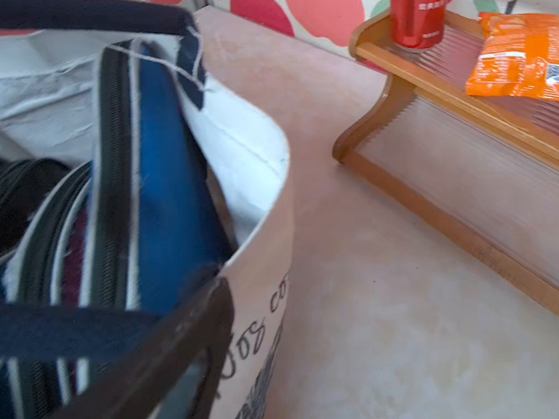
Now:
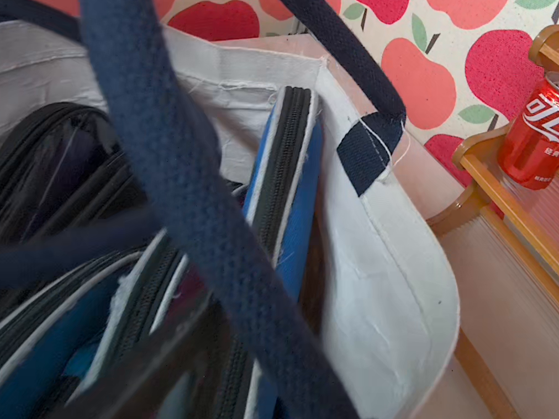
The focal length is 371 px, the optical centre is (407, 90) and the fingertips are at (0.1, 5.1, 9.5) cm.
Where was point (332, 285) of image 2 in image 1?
[221, 188]
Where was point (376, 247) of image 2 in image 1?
[228, 144]
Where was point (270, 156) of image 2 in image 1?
[100, 108]
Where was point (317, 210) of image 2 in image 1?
[190, 140]
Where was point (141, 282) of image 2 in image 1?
[26, 250]
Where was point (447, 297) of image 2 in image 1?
[285, 153]
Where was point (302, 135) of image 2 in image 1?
[128, 79]
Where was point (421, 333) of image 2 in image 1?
[277, 187]
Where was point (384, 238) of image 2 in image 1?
[231, 135]
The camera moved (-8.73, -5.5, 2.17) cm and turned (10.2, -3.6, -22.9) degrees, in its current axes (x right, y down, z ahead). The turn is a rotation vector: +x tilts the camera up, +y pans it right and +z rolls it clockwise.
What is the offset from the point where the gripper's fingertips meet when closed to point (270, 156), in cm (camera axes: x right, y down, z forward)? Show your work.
Same point in image 1: (100, 108)
Lens distortion: small
Corrected for the turn = (100, 108) rotated by (-10.2, 3.6, 22.9) degrees = (142, 59)
Parallax in x = 142 - 270 = -128 px
Pixels from centre = 142 - 407 = -265 px
Depth = (focal length * move right - pixels from centre * move ahead) / parallax = (371 * (-8.73) - (-265) * 2.17) / (-128) = (-3238.83 - (-575.05)) / (-128) = -2663.78 / (-128) = 20.8 cm
Right of the camera ≈ -7.7 cm
Down from the camera ≈ 3.5 cm
Offset = (right, down, depth) - fingertips = (-7.7, 3.5, 20.8) - (0.1, 5.1, 9.5) = (-7.8, -1.6, 11.3) cm
Between the fingers? no
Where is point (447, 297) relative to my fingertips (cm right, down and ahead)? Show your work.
Same point in image 1: (285, 153)
Lens distortion: small
Corrected for the turn = (285, 153) rotated by (-10.2, 3.6, 22.9) degrees = (278, 170)
Parallax in x = 278 - 447 = -169 px
Pixels from centre = 278 - 407 = -129 px
Depth = (focal length * move right - pixels from centre * move ahead) / parallax = (371 * (-8.73) - (-129) * 2.17) / (-169) = (-3238.83 - (-279.93)) / (-169) = -2958.9 / (-169) = 17.5 cm
Right of the camera ≈ 1.9 cm
Down from the camera ≈ 9.2 cm
Offset = (right, down, depth) - fingertips = (1.9, 9.2, 17.5) - (0.1, 5.1, 9.5) = (1.8, 4.1, 8.0) cm
Between the fingers? no
